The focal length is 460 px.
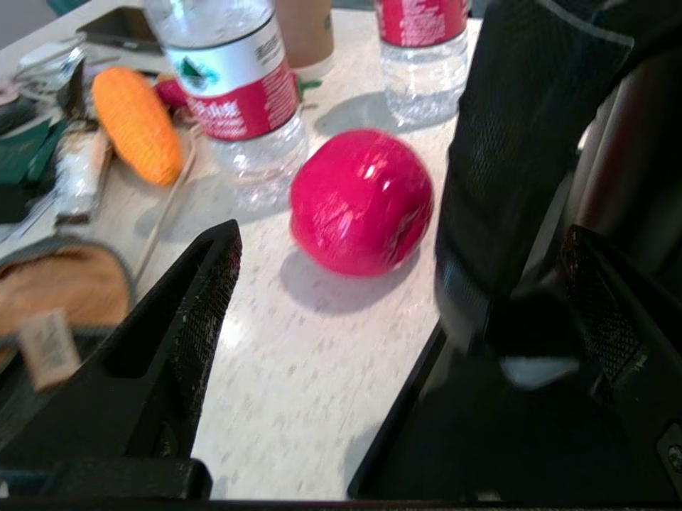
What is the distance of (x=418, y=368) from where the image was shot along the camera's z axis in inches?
8.31

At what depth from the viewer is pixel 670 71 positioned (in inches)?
4.11

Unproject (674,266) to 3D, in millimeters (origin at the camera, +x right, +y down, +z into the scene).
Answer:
(98, 3, 129)

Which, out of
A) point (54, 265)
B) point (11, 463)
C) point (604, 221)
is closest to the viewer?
point (11, 463)

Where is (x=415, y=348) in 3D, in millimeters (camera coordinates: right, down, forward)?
(39, 48, 236)

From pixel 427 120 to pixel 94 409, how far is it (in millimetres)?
330

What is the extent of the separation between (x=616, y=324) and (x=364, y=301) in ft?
0.55

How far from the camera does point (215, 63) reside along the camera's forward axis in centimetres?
24.1

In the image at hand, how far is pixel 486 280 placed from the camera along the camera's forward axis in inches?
4.86

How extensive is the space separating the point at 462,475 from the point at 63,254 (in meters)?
0.26

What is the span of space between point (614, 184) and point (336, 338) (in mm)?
156

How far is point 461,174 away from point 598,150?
52 mm

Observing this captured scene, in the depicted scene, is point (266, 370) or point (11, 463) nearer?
point (11, 463)

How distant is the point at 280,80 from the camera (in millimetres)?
268

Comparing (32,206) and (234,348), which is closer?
(234,348)

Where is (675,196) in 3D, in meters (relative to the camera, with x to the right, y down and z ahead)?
(0.090, -0.016, 0.119)

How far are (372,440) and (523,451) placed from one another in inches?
2.60

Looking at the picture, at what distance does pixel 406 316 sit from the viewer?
0.815 feet

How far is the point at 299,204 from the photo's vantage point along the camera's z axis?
0.774 ft

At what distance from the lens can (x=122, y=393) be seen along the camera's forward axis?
0.253ft

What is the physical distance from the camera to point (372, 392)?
0.22 metres

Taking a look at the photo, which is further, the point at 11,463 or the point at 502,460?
the point at 502,460

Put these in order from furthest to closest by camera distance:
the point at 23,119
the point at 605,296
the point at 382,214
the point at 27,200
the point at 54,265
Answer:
1. the point at 23,119
2. the point at 27,200
3. the point at 54,265
4. the point at 382,214
5. the point at 605,296
